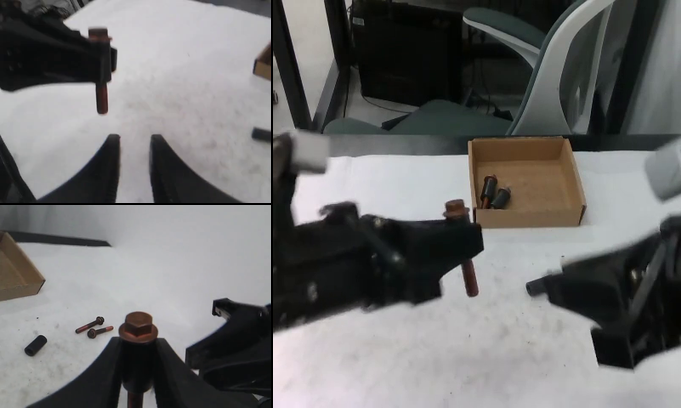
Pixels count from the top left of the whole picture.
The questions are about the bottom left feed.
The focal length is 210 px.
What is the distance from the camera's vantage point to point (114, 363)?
88mm

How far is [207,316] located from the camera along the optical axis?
677mm

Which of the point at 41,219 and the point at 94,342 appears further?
the point at 41,219

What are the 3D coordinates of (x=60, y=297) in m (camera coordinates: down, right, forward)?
(0.001, -0.160, 0.444)

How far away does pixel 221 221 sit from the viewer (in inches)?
23.63

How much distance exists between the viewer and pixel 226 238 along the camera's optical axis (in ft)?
1.969

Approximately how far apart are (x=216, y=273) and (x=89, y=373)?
62.1 centimetres

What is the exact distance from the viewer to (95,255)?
2.169 feet

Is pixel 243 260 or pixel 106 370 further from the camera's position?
pixel 243 260

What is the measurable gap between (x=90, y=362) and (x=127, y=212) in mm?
596

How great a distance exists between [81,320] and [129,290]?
0.227m

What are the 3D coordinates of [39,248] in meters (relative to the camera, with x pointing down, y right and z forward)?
(-0.120, -0.236, 0.517)

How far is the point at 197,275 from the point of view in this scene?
0.669 m

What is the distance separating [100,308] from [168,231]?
0.374m

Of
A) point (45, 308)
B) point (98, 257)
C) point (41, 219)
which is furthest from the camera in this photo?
point (41, 219)

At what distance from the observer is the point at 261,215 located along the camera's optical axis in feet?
1.777

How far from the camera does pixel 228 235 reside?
0.596 metres
